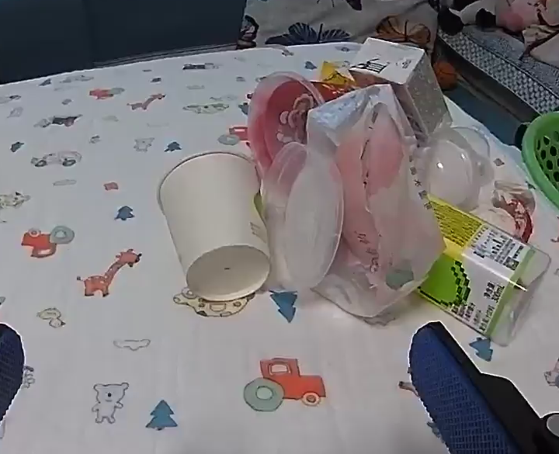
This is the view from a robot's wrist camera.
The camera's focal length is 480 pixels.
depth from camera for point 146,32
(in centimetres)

128.4 centimetres

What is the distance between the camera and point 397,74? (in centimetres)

38.2 centimetres

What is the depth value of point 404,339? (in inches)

11.2 inches

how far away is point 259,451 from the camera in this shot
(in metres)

0.227 metres

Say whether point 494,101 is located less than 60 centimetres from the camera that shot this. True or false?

false

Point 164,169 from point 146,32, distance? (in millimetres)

1041 millimetres

